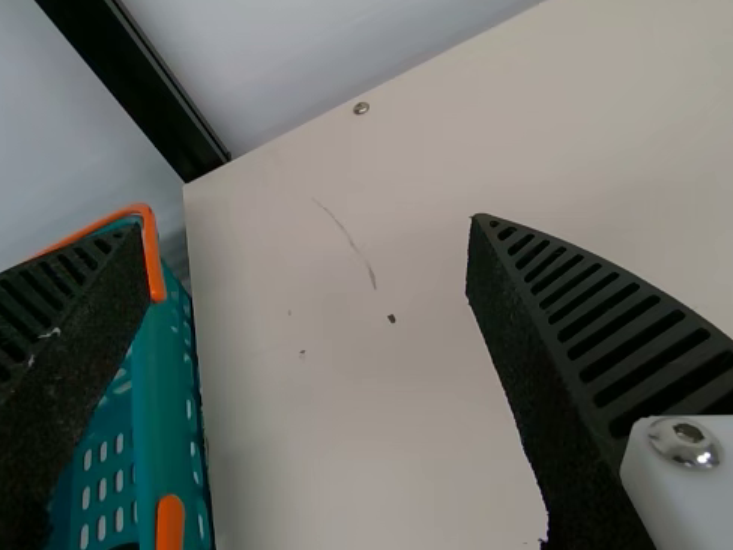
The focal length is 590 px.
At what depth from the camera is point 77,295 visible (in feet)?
0.336

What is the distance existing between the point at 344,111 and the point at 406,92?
0.053m

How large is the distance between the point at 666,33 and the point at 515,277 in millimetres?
386

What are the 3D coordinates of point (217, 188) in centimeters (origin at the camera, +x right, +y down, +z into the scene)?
(-12.3, -7.1, 47.5)

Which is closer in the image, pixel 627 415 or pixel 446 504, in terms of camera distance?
pixel 627 415

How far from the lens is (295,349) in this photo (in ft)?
1.173

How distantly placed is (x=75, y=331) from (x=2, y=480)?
26mm

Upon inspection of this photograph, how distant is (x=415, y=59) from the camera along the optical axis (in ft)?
1.707

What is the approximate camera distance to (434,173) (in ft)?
1.311

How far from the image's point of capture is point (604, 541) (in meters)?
0.078

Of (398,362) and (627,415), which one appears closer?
(627,415)

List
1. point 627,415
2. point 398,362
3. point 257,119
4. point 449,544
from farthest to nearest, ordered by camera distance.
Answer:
point 257,119 → point 398,362 → point 449,544 → point 627,415

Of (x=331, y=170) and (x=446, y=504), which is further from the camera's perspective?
(x=331, y=170)

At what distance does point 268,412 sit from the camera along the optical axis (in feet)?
1.111

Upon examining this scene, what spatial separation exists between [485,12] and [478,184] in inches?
8.59

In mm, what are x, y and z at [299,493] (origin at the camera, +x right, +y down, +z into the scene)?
(-34, 111, 306)

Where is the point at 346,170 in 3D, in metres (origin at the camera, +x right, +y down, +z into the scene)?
(-0.015, -0.078, 0.432)

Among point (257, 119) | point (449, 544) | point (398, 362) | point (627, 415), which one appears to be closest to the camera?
point (627, 415)

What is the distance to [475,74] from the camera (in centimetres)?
44.5

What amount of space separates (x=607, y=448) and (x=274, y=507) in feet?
0.856

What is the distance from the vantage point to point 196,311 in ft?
1.321

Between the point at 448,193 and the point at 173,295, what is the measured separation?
0.633 feet

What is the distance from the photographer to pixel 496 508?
10.71 inches
